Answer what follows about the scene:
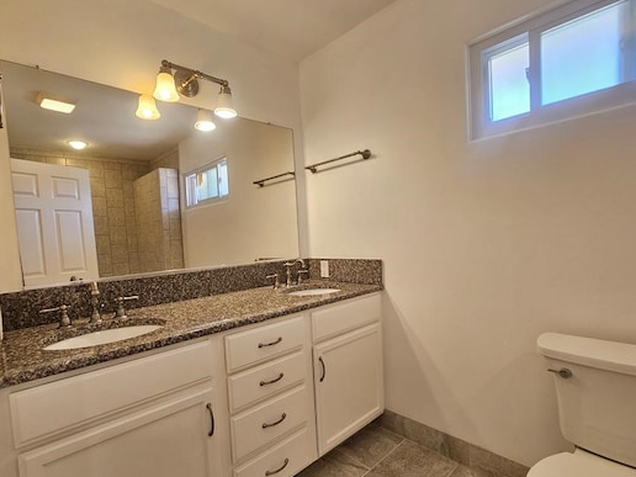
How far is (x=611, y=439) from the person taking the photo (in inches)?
44.3

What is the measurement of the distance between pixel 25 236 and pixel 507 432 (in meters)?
2.24

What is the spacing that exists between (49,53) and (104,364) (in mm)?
1299

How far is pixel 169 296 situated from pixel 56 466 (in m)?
0.89

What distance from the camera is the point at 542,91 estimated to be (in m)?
1.51

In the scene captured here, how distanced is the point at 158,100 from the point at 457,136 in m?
1.48

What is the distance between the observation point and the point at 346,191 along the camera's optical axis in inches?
84.8

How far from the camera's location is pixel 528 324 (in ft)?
4.92

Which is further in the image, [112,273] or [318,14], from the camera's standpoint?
[318,14]

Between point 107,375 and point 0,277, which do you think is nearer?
point 107,375

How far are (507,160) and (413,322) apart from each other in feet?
2.99

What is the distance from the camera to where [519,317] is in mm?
1522

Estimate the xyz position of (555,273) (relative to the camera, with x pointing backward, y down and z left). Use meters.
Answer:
(-1.43, 0.15, -0.96)

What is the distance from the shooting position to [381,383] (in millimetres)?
1975

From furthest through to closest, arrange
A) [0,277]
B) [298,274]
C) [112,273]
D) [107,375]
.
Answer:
[298,274], [112,273], [0,277], [107,375]

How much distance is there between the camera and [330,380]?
166 cm

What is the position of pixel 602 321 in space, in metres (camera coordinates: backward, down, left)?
(-1.33, 0.32, -1.07)

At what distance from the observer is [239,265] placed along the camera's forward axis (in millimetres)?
2036

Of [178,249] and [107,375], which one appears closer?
[107,375]

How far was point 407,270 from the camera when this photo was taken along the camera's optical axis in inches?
74.4

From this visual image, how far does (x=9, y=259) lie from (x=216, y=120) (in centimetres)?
119

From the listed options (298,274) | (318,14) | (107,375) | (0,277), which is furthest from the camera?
(298,274)

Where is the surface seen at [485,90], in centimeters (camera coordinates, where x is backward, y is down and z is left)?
(-167, -68, -77)
